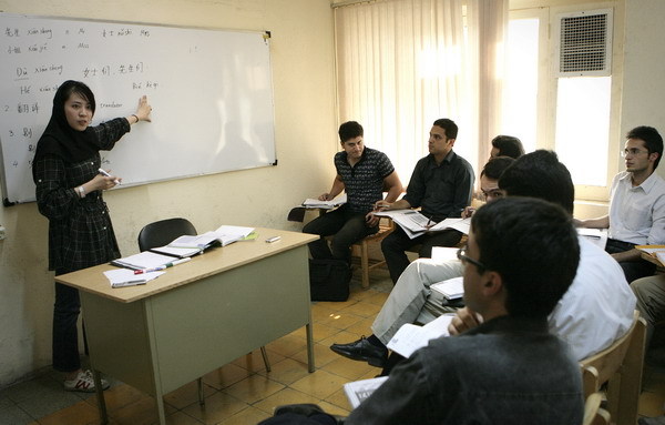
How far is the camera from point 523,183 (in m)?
1.83

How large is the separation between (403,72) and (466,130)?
0.77 meters

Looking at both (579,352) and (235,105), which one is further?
(235,105)

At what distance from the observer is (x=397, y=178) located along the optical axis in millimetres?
4551

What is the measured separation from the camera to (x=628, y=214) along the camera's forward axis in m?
3.20

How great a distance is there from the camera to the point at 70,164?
289 cm

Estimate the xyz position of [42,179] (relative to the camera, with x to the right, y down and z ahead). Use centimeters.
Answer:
(-149, -17, 277)

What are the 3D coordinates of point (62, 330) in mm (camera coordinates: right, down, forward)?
(-1484, 646, 2967)

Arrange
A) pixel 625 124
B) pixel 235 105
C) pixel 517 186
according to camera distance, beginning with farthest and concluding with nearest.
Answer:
pixel 235 105
pixel 625 124
pixel 517 186

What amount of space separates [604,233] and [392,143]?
6.94 feet

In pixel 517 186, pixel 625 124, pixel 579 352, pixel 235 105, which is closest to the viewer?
pixel 579 352

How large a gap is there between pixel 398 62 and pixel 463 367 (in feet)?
13.4

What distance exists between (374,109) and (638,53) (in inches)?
85.5

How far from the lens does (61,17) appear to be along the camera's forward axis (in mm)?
3119

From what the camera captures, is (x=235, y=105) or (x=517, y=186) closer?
(x=517, y=186)

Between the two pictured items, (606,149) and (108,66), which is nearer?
(108,66)

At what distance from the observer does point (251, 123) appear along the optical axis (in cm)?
438

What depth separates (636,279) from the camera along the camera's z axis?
303cm

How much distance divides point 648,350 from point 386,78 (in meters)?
2.95

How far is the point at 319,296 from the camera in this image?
429cm

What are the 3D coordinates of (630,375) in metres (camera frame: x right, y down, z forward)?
(1.00, 0.55, 1.81)

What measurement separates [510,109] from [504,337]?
3608 millimetres

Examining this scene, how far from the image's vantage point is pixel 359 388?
1.50m
